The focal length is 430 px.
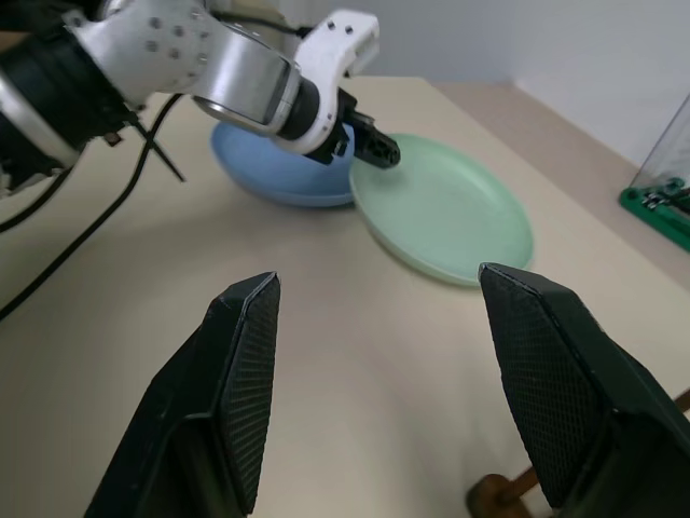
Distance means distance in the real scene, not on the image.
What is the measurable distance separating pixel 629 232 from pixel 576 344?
0.508 metres

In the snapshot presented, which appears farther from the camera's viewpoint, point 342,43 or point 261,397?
point 342,43

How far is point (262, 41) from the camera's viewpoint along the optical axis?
245 mm

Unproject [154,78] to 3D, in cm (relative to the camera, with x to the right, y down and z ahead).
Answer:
(-9.7, -9.4, 22.0)

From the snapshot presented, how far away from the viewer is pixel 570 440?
65 millimetres

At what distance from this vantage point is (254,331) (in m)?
0.077

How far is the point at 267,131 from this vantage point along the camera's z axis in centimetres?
27.4

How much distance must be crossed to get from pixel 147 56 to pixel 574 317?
0.738 ft

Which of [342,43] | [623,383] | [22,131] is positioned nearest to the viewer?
[623,383]

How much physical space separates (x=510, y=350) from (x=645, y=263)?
1.480 feet

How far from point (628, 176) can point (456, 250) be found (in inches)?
14.37

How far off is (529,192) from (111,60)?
447 mm

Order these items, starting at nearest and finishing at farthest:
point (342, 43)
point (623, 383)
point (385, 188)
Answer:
point (623, 383)
point (342, 43)
point (385, 188)

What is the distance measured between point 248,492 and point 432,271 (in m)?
0.294

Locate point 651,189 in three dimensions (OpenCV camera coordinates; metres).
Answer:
(0.390, -0.087, 0.530)

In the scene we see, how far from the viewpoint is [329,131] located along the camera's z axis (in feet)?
1.017

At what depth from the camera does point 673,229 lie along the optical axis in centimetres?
48.4

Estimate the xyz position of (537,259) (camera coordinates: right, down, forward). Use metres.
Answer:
(0.188, 0.001, 0.407)

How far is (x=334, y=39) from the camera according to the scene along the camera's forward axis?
310 millimetres

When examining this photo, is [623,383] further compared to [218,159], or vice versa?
[218,159]

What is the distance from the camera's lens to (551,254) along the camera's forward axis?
41.7cm

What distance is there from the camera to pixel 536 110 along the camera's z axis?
28.07 inches

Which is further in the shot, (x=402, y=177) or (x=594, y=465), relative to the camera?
(x=402, y=177)
